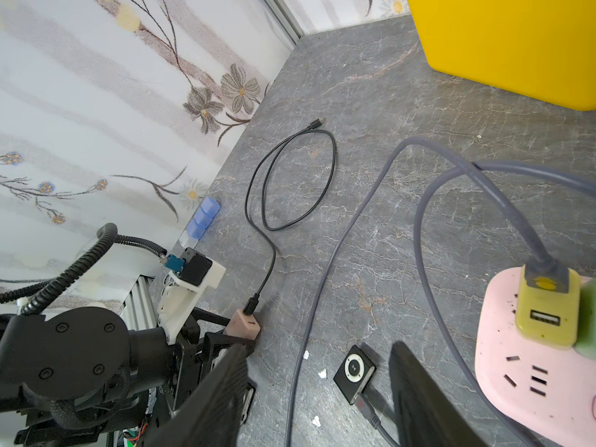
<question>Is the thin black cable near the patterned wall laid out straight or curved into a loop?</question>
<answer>The thin black cable is curved into a loop.</answer>
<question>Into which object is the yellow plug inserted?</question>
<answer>The yellow plug is inserted into the pink power strip.</answer>
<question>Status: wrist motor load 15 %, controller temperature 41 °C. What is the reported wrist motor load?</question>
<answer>The reported wrist motor load is 15 %.</answer>
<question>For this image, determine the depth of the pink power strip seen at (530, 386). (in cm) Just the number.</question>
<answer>15.6</answer>
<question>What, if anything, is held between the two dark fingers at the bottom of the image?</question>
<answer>The two dark fingers are not holding anything.</answer>
